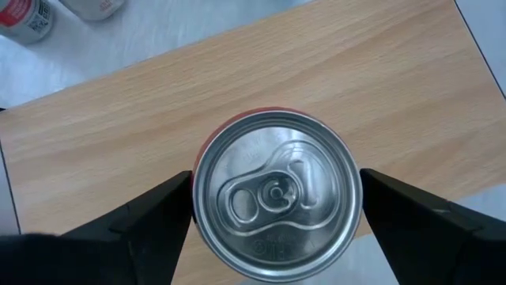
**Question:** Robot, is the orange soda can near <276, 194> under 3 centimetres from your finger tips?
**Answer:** yes

